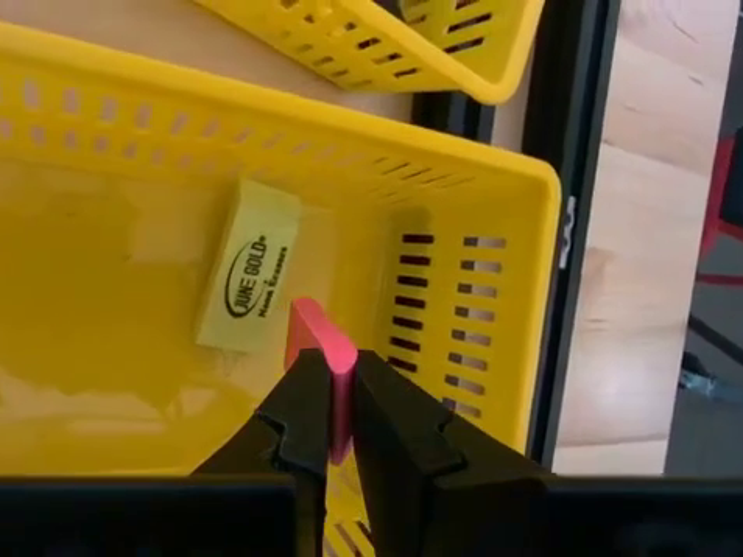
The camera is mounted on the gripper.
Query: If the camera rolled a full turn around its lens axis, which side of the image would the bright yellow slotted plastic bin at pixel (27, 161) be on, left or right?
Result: Left.
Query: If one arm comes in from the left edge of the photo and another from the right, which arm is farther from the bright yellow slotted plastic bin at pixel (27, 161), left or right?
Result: Right.
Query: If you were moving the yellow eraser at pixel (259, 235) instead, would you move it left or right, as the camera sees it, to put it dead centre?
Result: Right.
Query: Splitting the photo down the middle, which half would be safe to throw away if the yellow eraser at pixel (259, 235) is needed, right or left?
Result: Right.
